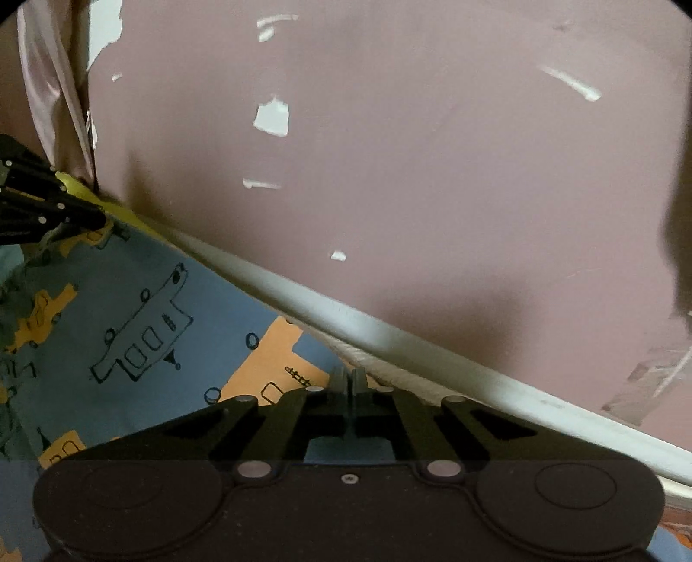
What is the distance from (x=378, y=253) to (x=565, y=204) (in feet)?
0.364

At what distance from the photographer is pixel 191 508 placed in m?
0.040

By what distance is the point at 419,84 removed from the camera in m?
0.128

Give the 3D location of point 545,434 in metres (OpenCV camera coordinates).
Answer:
(0.048, 0.034, 0.063)

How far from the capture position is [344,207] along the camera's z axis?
0.187 m

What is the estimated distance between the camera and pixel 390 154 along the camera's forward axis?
0.157 m

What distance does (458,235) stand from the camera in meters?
0.164

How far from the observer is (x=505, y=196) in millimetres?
140

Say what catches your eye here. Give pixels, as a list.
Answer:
- pants (143,311)
- pale pink curtain (47,87)
- whitish cord (376,365)

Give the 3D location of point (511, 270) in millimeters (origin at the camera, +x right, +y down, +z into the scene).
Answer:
(89, -13, 158)

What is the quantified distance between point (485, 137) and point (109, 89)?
386mm

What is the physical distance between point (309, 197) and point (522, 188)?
12.5cm

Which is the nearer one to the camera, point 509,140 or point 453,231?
point 509,140

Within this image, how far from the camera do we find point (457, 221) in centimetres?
16.0

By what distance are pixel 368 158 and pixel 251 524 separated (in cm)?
16.8

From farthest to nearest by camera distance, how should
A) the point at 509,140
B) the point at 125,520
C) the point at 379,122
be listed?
the point at 379,122
the point at 509,140
the point at 125,520

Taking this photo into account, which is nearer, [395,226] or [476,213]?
[476,213]

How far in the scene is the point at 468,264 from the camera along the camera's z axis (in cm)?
16.9
